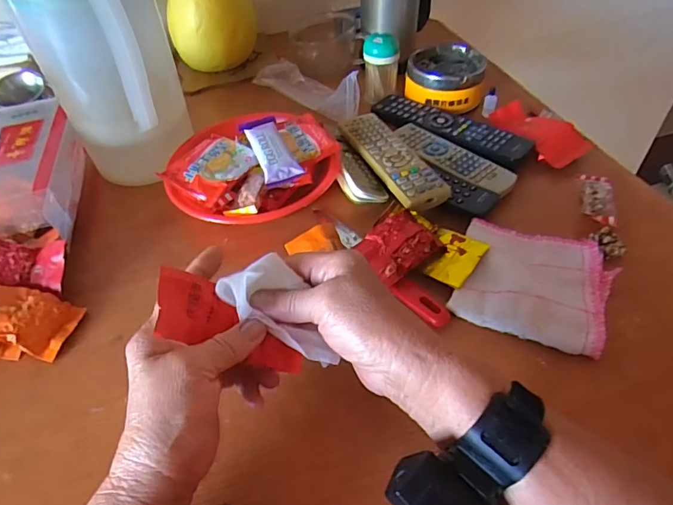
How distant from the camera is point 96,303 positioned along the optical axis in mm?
438

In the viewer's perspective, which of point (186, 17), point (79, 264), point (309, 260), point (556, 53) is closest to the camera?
point (309, 260)

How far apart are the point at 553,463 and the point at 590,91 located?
1242 mm

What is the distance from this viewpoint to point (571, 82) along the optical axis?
1.156 m

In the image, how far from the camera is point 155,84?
487 mm

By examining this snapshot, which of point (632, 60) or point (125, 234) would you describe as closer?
point (125, 234)

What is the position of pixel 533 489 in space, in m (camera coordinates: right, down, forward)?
(0.106, 0.128, 0.253)

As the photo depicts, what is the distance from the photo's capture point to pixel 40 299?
0.416 m

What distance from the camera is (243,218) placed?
46.7 centimetres

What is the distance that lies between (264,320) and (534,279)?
9.62 inches

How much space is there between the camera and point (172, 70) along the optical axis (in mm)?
509

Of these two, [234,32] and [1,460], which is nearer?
[1,460]

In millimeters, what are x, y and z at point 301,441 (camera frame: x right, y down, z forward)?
(-26, 141, 346)

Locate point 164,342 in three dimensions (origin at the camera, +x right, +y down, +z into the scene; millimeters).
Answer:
(-105, 55, 282)

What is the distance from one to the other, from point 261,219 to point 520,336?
261mm

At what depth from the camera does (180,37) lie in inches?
26.79

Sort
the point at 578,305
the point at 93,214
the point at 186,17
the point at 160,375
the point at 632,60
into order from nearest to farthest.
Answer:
the point at 160,375 → the point at 578,305 → the point at 93,214 → the point at 186,17 → the point at 632,60

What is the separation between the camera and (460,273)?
1.384 feet

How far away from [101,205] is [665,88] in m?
1.452

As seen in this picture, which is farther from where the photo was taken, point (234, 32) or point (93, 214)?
point (234, 32)

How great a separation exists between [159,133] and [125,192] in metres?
0.092

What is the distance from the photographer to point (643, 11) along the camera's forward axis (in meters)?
1.118

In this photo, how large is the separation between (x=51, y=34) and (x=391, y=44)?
0.389 m
